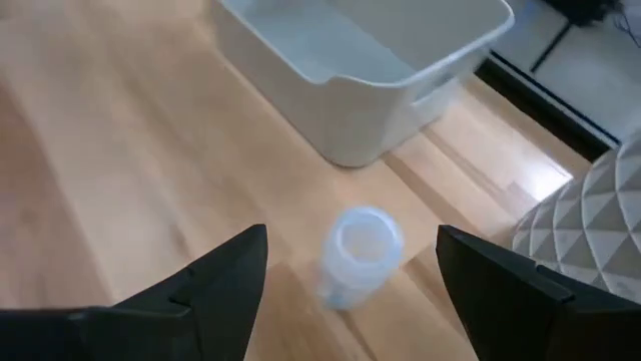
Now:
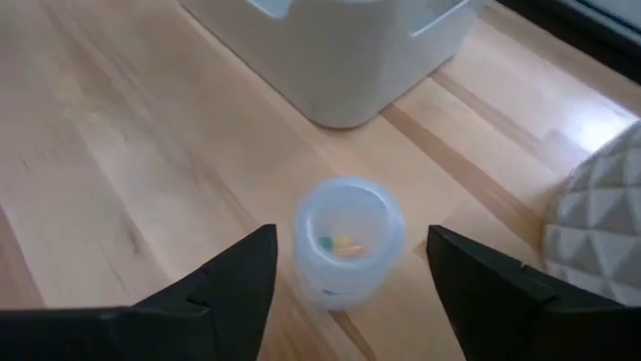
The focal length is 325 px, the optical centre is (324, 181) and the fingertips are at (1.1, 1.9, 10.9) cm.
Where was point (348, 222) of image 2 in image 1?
[361, 239]
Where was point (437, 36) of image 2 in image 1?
[429, 104]
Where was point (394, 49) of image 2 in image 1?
[397, 114]
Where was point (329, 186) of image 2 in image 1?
[352, 211]
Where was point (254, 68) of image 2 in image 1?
[282, 112]
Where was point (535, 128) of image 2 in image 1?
[498, 180]
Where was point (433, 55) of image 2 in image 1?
[426, 115]
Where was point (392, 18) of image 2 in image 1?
[400, 97]
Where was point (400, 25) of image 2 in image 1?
[405, 100]
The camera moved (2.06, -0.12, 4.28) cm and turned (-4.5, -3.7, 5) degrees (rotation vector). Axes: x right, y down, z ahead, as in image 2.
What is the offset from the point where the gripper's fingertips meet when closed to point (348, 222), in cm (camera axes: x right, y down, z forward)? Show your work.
Same point in image 1: (361, 239)
Lens distortion: small
With the camera's turn undone = (361, 239) rotated by (4.5, 3.7, -5) degrees = (386, 209)
Shift in x = 386 − 348 = 38 px
Pixels from centre = 386 − 324 = 62 px
Depth = (focal length × move right − pixels from centre × move ahead) / shift = (325 × 2.06 − 62 × 4.28) / 38 = (669.5 − 265.36) / 38 = 404.14 / 38 = 10.6 cm
Right of the camera = (x − centre x) × depth / focal length = (348 − 324) × 10.6 / 325 = 0.8 cm
Down from the camera = (y − centre y) × depth / focal length = (222 − 181) × 10.6 / 325 = 1.3 cm
Offset = (right, down, depth) − fingertips = (0.8, 1.3, 10.6) − (1.1, 1.9, 10.9) = (-0.3, -0.6, -0.3) cm
Is that point where the fingertips would close? yes
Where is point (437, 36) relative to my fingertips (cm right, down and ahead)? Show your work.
Same point in image 1: (429, 104)
Lens distortion: small
With the camera's turn undone = (429, 104) rotated by (4.5, 3.7, -5) degrees = (447, 64)
Shift in y = 64 − 36 = 28 px
Pixels from centre = 64 − 181 = -117 px
Depth = (focal length × move down − pixels from centre × move ahead) / shift = (325 × (-0.12) − (-117) × 4.28) / 28 = (-39 − (-500.76)) / 28 = 461.76 / 28 = 16.5 cm
Right of the camera ≈ 5.8 cm
Down from the camera ≈ -7.5 cm
Offset = (right, down, depth) − fingertips = (5.8, -7.5, 16.5) − (1.1, 1.9, 10.9) = (4.7, -9.4, 5.6) cm
Is that point where the fingertips would close? no
